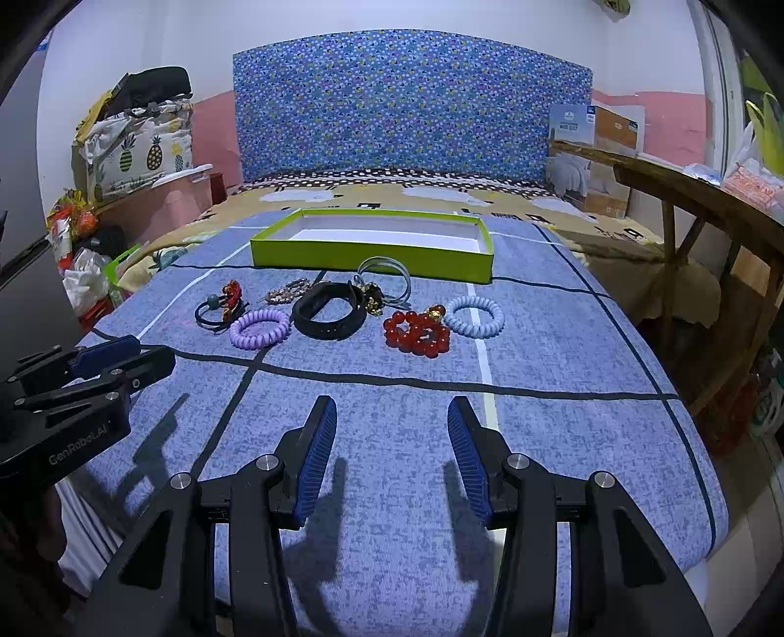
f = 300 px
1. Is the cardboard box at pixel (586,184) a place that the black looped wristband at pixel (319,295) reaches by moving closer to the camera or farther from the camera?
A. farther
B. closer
A
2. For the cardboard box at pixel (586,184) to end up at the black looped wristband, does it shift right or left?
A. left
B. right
A
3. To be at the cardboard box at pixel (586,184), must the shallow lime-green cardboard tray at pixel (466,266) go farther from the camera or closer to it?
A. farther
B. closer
A
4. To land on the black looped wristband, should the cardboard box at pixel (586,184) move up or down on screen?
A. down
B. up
A
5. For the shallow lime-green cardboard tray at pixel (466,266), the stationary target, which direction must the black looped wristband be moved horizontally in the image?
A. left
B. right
B
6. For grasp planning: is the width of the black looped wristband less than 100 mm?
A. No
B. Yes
B
